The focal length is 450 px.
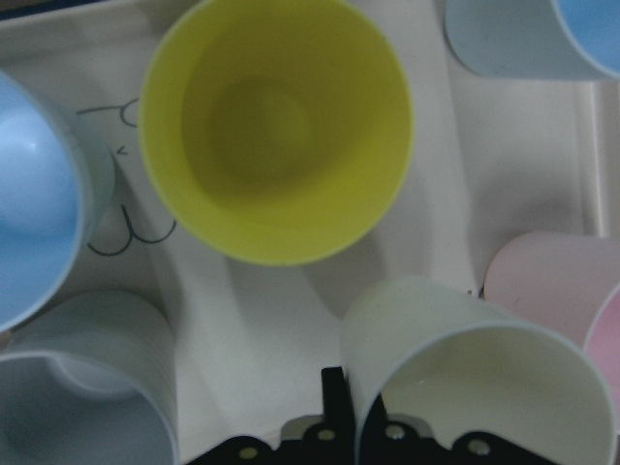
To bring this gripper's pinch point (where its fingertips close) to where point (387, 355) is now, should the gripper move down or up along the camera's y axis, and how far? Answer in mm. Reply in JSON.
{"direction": "up", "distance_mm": 21}

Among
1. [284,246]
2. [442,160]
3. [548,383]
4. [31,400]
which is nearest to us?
[284,246]

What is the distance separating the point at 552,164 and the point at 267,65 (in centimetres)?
15.7

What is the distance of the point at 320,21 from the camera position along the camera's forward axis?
129mm

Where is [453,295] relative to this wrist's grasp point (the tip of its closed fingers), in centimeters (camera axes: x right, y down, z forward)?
(4.1, -3.4, 0.9)

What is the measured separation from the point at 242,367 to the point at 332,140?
122mm

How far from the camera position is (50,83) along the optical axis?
0.183 meters

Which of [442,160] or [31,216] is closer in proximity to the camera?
[31,216]

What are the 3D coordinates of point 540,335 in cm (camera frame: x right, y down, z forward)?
(8.1, 3.6, 16.0)

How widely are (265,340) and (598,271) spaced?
148 mm

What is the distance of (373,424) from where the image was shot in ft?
0.390

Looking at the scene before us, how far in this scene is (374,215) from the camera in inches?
5.29

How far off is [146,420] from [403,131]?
0.159 meters

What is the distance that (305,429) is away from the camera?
0.386 ft

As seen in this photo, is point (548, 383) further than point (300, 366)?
No

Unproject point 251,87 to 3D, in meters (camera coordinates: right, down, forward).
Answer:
(-0.026, -0.063, 0.193)

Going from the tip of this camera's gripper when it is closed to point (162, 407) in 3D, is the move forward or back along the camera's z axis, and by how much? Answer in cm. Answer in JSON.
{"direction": "back", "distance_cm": 2.4}

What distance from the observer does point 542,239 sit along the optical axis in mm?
220

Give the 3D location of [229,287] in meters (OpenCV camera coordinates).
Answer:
(-0.040, 0.025, 0.216)

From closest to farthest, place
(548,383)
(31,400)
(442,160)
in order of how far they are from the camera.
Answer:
(548,383) < (31,400) < (442,160)

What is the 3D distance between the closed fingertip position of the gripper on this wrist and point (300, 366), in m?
0.075

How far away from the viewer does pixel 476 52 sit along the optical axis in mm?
189

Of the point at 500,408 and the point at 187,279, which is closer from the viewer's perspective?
the point at 500,408

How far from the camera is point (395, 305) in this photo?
16.6 cm

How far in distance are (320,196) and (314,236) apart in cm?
3.0

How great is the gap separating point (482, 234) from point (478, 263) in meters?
0.015

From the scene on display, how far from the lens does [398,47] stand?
205 mm
